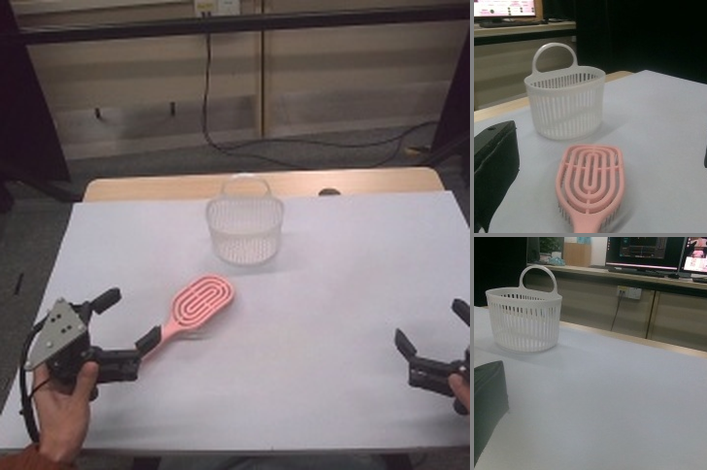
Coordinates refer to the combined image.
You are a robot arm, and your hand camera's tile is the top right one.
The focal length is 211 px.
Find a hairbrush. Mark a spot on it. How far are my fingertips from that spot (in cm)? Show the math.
Where the fingertips would meet: pixel (608, 128), depth ≈ 11.2 cm
Hairbrush: pixel (592, 187), depth ≈ 21.5 cm
Ahead = object depth - fingertip depth = 21.5 - 11.2 = 10.3 cm
Right of the fingertips ≈ -0.7 cm
Down from the fingertips ≈ 6.6 cm
Straight-line distance = √(ahead² + right² + down²) = √(10.3² + (-0.7)² + 6.6²) = 12.3 cm
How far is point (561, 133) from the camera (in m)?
0.334
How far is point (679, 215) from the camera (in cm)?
22.3
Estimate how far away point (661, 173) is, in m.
0.279
